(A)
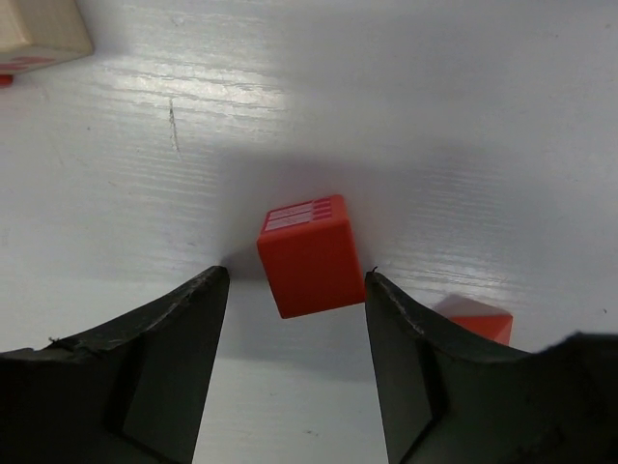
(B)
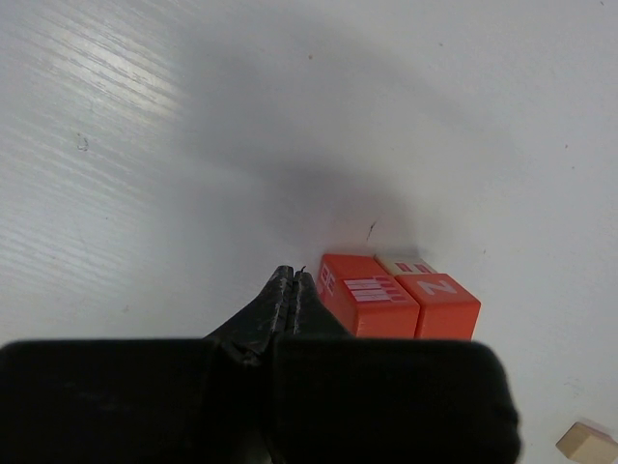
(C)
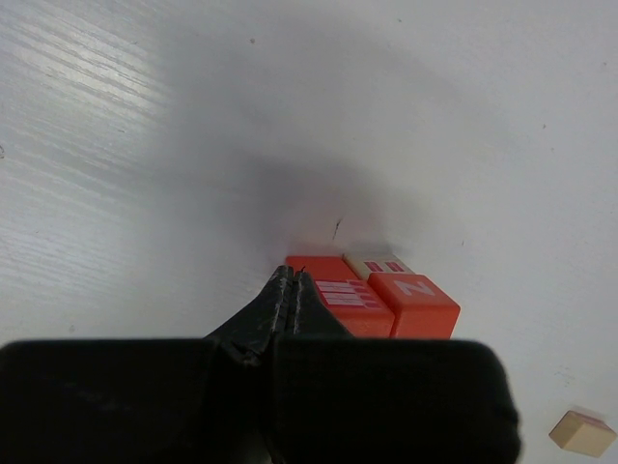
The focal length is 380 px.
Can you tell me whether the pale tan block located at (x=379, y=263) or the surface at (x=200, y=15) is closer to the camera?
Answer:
The surface at (x=200, y=15).
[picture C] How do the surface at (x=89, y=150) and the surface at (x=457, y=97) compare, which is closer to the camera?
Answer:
The surface at (x=89, y=150).
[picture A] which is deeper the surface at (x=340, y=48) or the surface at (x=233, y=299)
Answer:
The surface at (x=233, y=299).
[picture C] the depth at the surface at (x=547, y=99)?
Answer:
20.0 cm.
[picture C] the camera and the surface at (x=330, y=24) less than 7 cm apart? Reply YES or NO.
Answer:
NO.
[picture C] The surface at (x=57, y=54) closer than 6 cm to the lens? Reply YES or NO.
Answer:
NO.
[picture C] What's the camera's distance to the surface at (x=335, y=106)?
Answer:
16.9 cm.
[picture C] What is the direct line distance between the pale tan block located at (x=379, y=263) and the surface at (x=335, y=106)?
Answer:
7.9 cm.
